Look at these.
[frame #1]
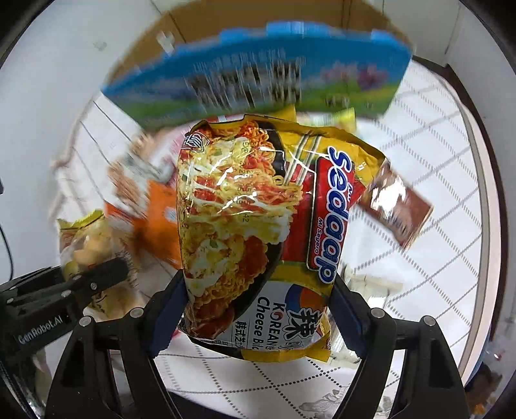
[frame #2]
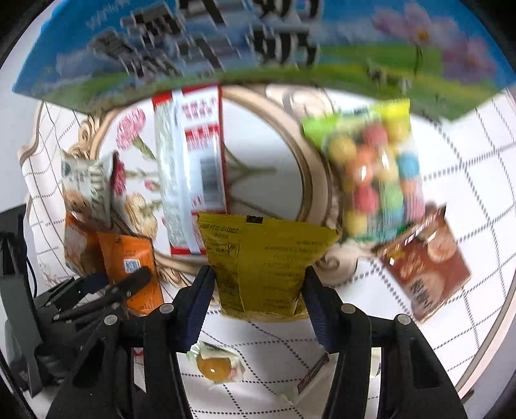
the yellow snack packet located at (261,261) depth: 4.0 inches
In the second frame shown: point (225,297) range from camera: 4.6 inches
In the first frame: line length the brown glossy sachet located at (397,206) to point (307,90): 5.7 inches
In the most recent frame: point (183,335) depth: 2.5 inches
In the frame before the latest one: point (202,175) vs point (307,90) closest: point (202,175)
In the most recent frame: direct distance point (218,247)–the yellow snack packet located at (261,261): 1.0 inches
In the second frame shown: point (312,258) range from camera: 3.8 inches
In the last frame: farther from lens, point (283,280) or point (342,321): point (283,280)
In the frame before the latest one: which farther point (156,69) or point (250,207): point (156,69)
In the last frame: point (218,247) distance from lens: 4.2 inches
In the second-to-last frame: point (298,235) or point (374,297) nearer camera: point (298,235)
